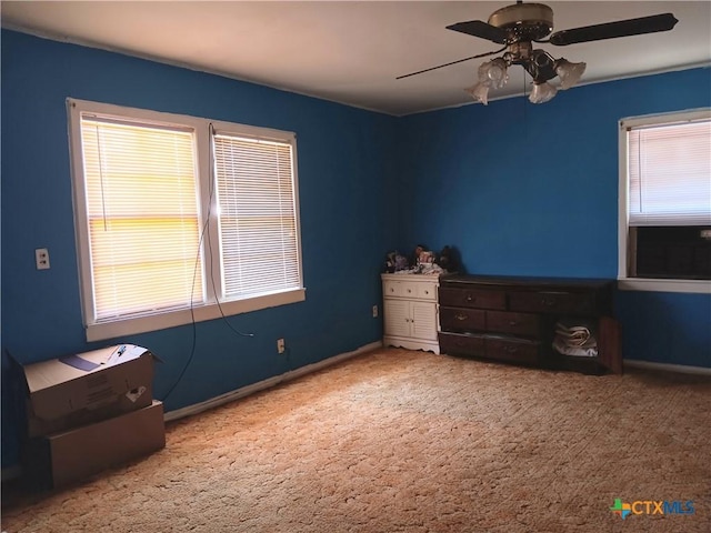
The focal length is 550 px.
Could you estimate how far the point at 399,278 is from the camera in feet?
17.7

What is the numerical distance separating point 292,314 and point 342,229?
100 centimetres

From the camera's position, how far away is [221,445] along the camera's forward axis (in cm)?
322

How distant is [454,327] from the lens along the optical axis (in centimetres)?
498

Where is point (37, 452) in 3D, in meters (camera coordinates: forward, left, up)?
(2.79, 1.62, -0.95)

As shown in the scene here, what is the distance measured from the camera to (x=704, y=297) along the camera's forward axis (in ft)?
13.9

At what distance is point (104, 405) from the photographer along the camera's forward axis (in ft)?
9.59

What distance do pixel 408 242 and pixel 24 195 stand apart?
3.72 metres

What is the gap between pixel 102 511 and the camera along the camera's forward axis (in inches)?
100

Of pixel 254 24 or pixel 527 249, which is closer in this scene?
pixel 254 24

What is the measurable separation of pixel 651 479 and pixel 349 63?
10.1 feet

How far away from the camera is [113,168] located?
11.0 feet

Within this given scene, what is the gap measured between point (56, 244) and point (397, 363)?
2.92m

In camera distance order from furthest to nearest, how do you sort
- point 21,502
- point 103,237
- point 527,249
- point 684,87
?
point 527,249
point 684,87
point 103,237
point 21,502

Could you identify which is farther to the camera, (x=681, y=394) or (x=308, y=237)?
(x=308, y=237)

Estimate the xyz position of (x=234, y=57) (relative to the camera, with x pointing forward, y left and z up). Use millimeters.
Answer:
(3580, 787, 1368)

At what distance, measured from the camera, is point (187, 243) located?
3766mm

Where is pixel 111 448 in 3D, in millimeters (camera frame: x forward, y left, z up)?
(2947, 1311, -977)

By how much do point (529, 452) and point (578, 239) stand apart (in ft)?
7.83

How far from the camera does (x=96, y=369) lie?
2.87 metres

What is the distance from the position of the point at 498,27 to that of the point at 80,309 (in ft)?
8.88

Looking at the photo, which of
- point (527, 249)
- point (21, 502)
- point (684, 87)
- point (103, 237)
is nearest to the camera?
point (21, 502)
